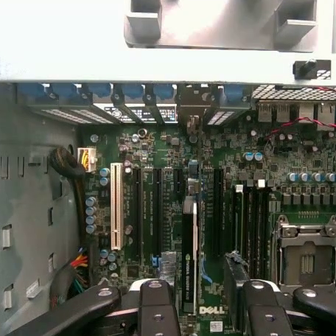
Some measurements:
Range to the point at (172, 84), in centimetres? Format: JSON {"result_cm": 18.3}
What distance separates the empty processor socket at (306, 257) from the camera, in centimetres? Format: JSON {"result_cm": 29.1}
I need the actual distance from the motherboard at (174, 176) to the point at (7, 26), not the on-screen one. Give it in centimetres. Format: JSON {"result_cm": 23.4}
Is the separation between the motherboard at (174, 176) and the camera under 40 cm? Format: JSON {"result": true}
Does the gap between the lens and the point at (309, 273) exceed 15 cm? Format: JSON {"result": true}
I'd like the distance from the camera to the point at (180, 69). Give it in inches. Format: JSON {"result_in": 5.7}
